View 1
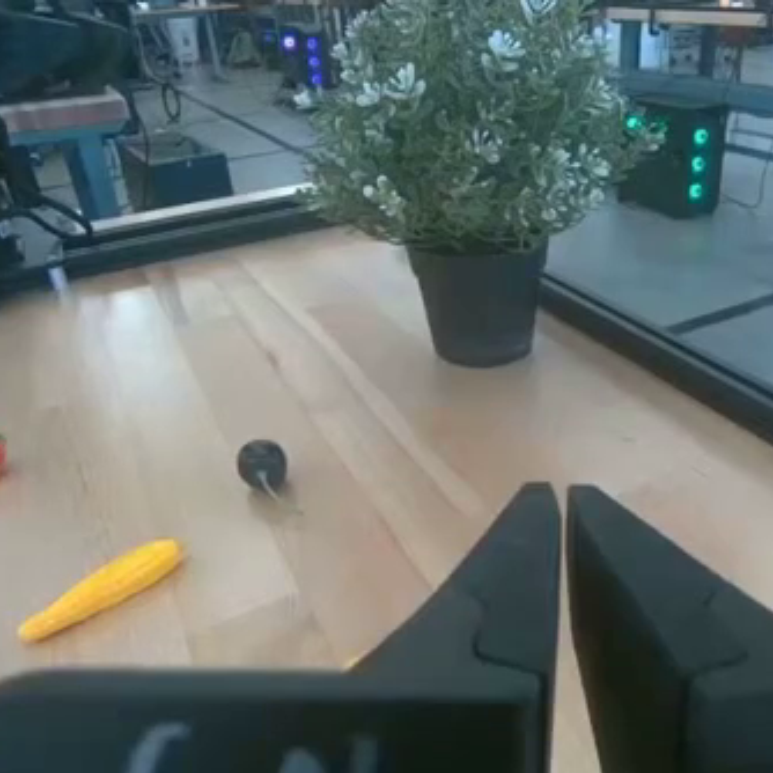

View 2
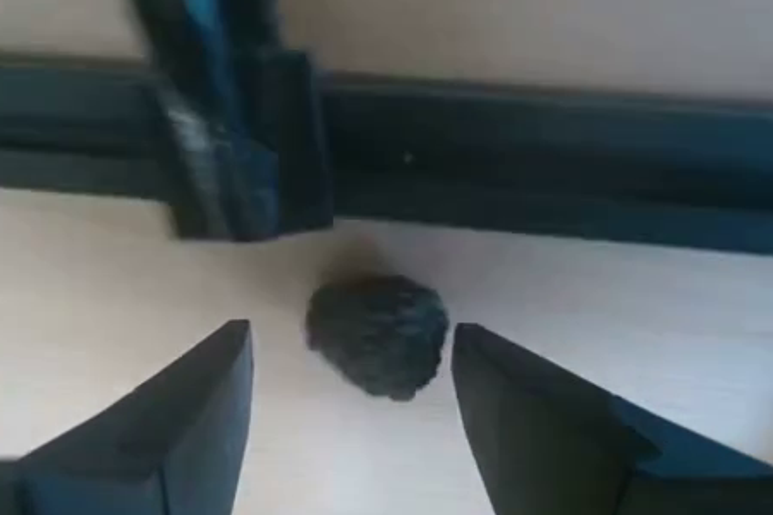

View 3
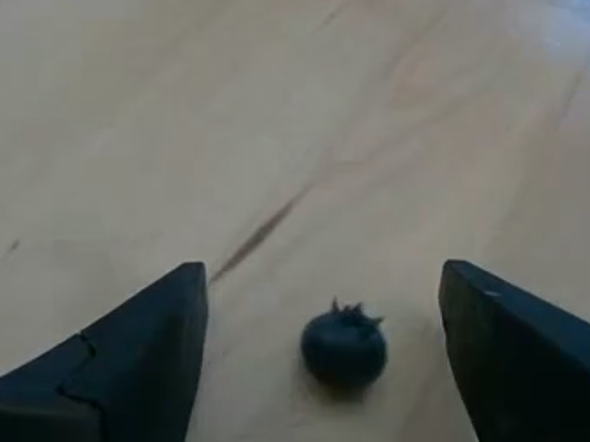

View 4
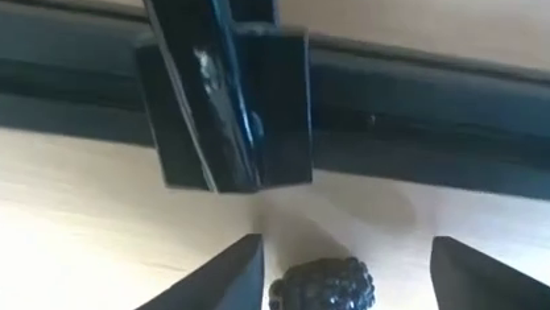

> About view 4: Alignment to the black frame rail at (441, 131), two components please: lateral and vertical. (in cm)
Right by 1.3 cm / up by 4.0 cm.
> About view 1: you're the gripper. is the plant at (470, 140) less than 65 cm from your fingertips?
Yes.
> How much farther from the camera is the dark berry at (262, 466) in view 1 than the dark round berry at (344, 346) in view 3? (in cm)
25.8 cm.
